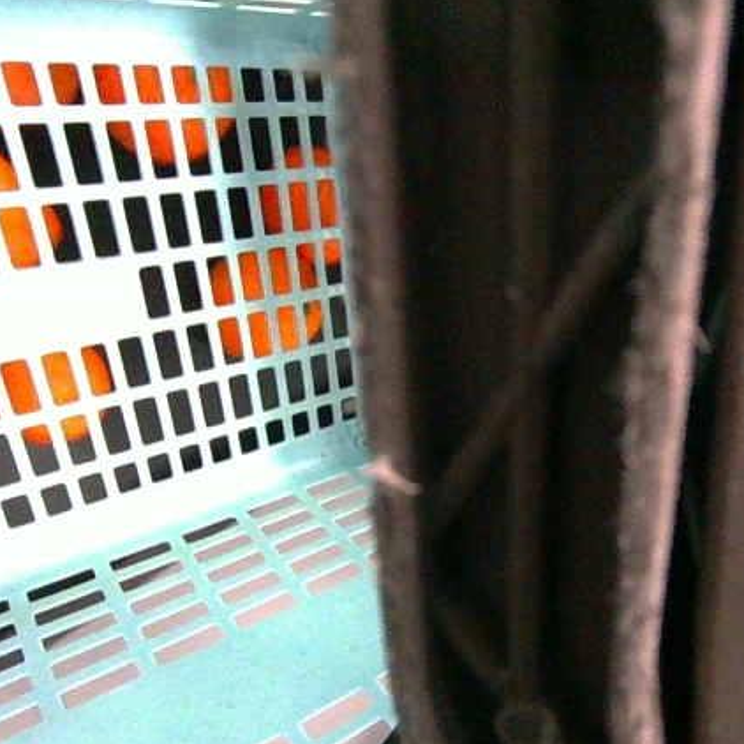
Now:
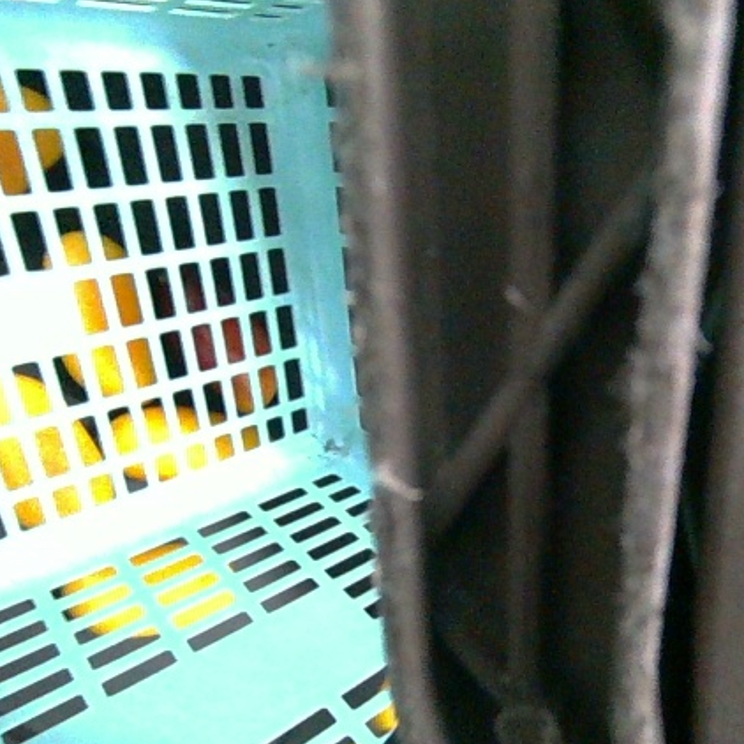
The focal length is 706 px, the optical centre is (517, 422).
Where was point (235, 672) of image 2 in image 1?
[138, 675]
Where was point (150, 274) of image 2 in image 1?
[176, 267]
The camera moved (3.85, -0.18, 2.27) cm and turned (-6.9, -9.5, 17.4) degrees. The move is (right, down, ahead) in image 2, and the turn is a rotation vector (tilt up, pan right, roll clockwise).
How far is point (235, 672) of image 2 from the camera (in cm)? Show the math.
Same point in image 1: (138, 675)
Lens distortion: small
Corrected for the turn = (138, 675) rotated by (6.9, 9.5, -17.4) degrees = (357, 645)
Parallax in x = 357 - 235 = 122 px
Pixels from centre = 357 - 517 = -160 px
Depth = (focal length · move right - pixels from centre · move ahead) / parallax = (706 · 3.85 - (-160) · 2.27) / 122 = (2718.1 - (-363.2)) / 122 = 3081.3 / 122 = 25.3 cm
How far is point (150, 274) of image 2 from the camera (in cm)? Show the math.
Same point in image 1: (176, 267)
Lens distortion: small
Corrected for the turn = (176, 267) rotated by (6.9, 9.5, -17.4) degrees = (262, 279)
Parallax in x = 262 - 150 = 112 px
Pixels from centre = 262 - 517 = -255 px
Depth = (focal length · move right - pixels from centre · move ahead) / parallax = (706 · 3.85 - (-255) · 2.27) / 112 = (2718.1 - (-578.85)) / 112 = 3296.95 / 112 = 29.4 cm
